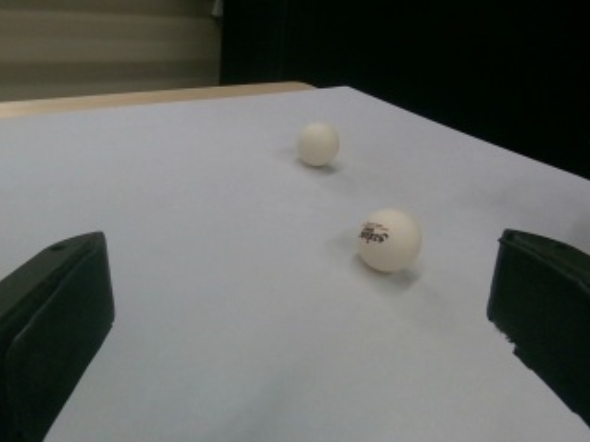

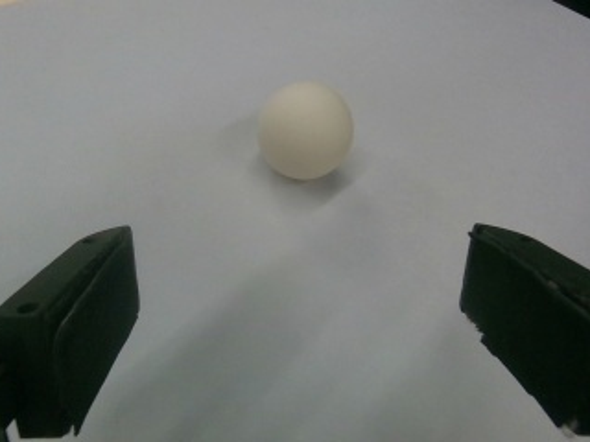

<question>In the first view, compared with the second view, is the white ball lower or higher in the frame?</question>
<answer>Lower</answer>
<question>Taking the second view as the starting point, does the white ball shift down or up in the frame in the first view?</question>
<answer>Down</answer>
